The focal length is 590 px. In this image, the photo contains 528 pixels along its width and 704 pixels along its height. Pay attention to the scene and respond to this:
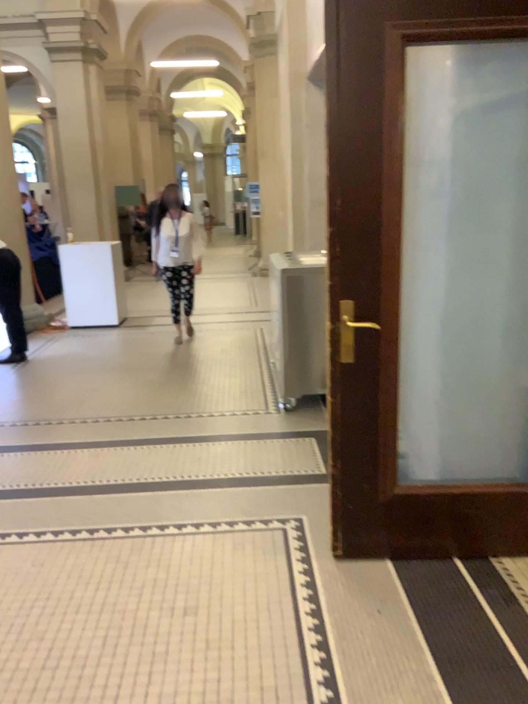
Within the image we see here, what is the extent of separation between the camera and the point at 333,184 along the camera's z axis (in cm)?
218

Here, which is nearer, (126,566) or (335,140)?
(335,140)

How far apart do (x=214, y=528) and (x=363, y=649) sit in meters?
0.94

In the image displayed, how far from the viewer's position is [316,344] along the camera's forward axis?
4023 millimetres

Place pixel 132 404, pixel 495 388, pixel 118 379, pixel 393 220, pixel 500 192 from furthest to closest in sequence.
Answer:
pixel 118 379 → pixel 132 404 → pixel 495 388 → pixel 500 192 → pixel 393 220

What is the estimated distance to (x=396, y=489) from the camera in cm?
233

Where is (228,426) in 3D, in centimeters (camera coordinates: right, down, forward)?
(-23, 54, 387)

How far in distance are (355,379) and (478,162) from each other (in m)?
0.98

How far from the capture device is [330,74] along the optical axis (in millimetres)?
2074

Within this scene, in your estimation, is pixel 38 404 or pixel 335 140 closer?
pixel 335 140

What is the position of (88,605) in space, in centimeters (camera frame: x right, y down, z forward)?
(-65, 97, 219)

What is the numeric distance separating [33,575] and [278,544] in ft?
3.30

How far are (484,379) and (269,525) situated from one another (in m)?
1.15

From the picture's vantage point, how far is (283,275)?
3.94 metres

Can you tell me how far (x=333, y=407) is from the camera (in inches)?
91.4

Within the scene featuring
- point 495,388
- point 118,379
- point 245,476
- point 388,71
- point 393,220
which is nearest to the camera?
point 388,71

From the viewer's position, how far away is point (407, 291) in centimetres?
280

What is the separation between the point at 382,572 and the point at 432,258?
1.31 m

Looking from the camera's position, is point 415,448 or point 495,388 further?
point 415,448

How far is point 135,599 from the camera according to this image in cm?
221

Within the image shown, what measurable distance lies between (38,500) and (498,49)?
284 cm

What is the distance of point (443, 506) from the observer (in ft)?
7.74

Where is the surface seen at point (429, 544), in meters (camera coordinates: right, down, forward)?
(0.68, 0.82, 2.42)
